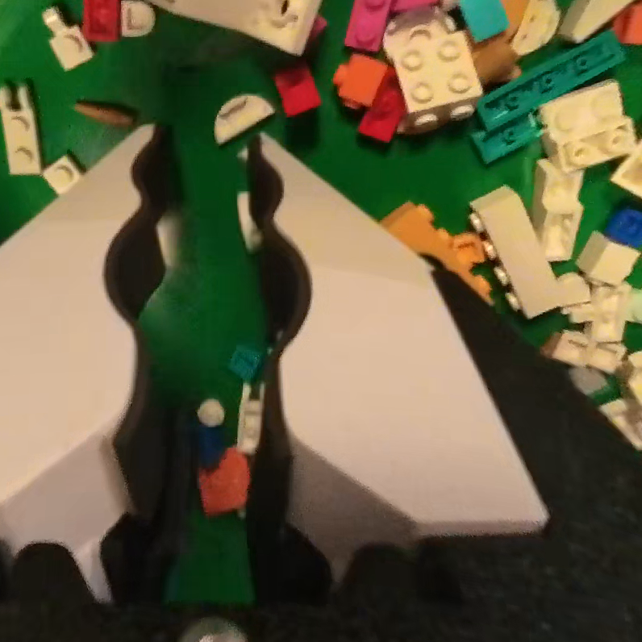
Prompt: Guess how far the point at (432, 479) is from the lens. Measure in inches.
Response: approximately 2.9 inches

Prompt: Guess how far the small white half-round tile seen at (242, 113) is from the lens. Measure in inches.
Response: approximately 5.9 inches

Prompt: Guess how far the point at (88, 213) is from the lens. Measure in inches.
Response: approximately 3.9 inches

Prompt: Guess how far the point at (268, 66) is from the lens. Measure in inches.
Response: approximately 5.8 inches

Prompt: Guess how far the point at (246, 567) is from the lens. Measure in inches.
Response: approximately 8.0 inches

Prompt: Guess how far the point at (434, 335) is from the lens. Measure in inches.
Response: approximately 3.5 inches

